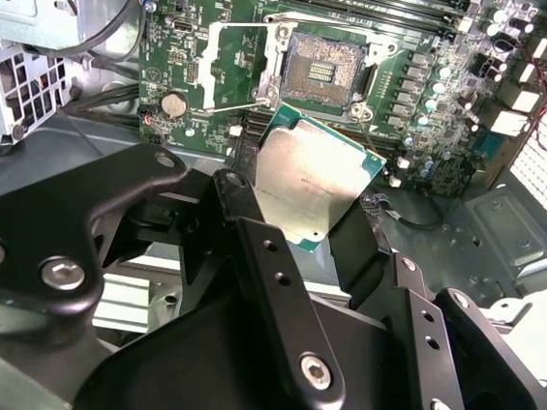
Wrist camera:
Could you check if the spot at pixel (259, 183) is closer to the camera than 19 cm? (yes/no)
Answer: yes
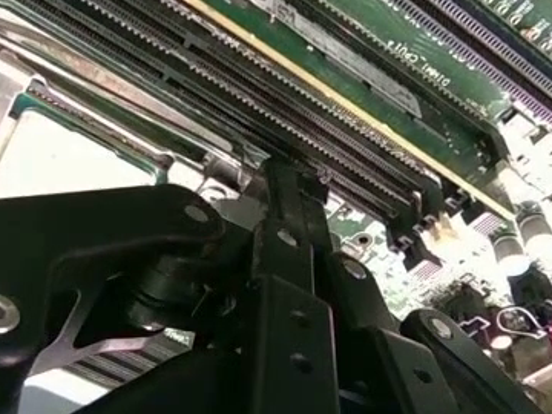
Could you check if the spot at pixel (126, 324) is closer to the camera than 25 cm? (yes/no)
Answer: yes
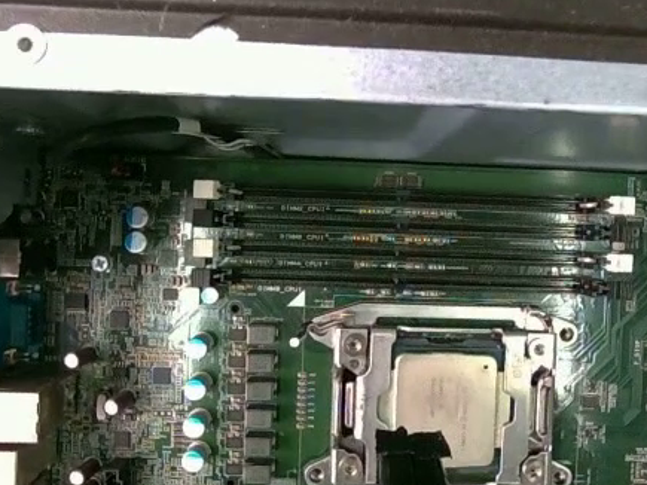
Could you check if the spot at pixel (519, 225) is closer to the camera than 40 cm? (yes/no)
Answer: yes
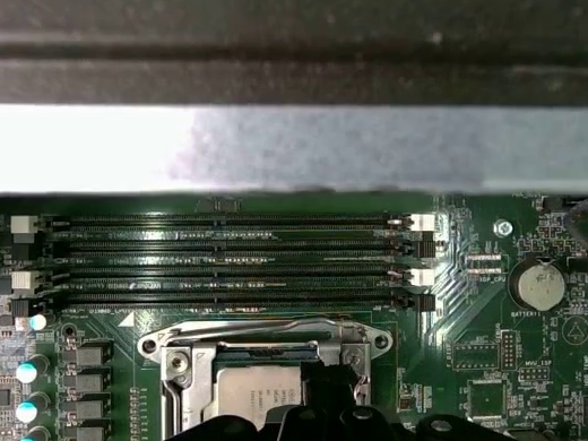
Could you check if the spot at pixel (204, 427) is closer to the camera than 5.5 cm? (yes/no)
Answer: no
